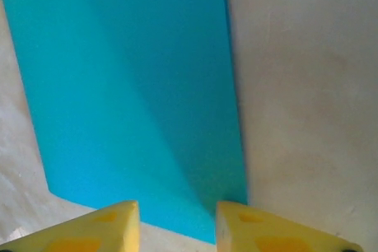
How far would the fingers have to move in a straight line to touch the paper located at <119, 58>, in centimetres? 5.1
